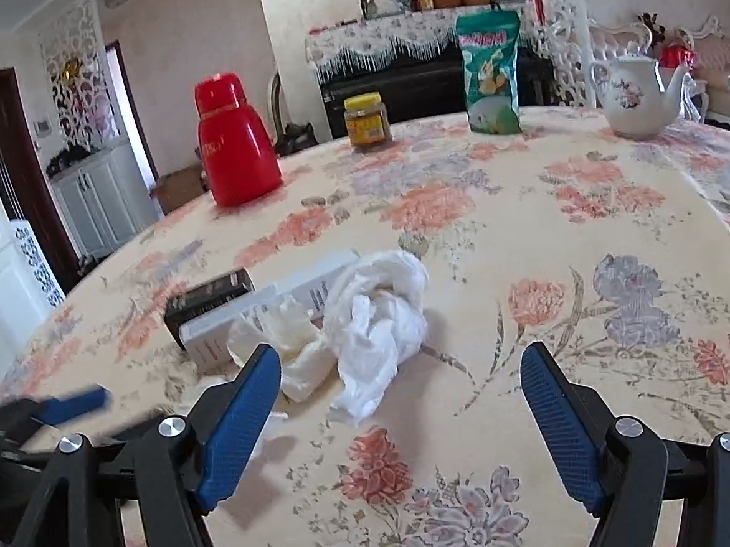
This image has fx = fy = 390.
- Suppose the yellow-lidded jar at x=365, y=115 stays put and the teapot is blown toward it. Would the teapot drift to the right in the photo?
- No
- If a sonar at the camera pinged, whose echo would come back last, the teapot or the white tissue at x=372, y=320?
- The teapot
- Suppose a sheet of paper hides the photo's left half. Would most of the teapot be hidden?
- No
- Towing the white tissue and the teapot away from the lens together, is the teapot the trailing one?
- No
